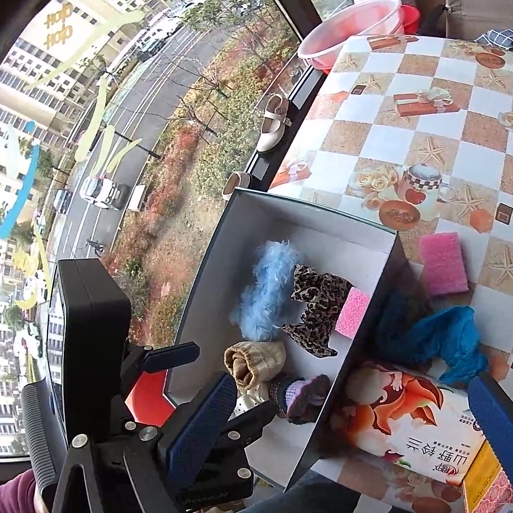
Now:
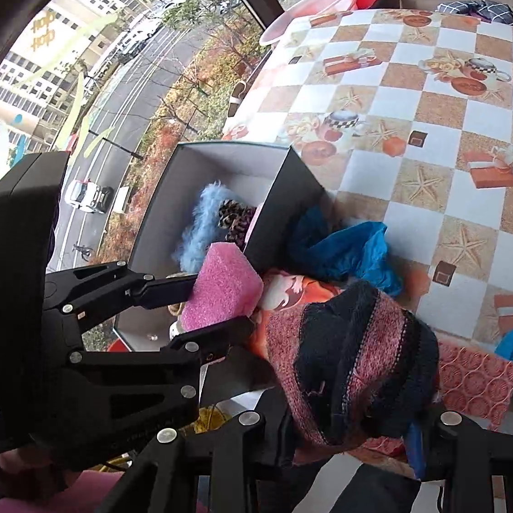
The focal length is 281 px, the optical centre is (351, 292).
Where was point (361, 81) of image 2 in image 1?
[440, 130]
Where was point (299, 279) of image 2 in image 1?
[398, 375]
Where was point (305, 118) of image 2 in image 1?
[379, 168]
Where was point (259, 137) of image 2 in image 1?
[326, 183]
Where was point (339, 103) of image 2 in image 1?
[418, 155]
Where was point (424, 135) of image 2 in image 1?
[510, 210]
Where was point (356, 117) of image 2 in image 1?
[439, 177]
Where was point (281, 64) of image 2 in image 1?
[342, 92]
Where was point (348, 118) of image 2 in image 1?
[431, 177]
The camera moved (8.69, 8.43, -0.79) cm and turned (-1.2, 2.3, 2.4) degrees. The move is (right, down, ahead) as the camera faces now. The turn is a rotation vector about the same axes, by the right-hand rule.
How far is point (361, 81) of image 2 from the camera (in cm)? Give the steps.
Same point in image 1: (440, 130)
Lens distortion: too large to triangulate
Depth by eye ~ 34.2 cm
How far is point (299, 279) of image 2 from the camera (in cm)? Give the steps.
Same point in image 1: (398, 375)
Lens distortion: small
With the camera's turn undone = (398, 375) rotated by (1.2, -2.3, -2.4) degrees = (390, 366)
Shift in x = 390 - 299 = 91 px
Pixels from centre = 390 - 351 = 39 px
Depth = (focal length * move right - pixels from centre * move ahead) / shift = (281 * 8.69 - 39 * (-0.79)) / 91 = (2441.89 - (-30.81)) / 91 = 2472.7 / 91 = 27.2 cm
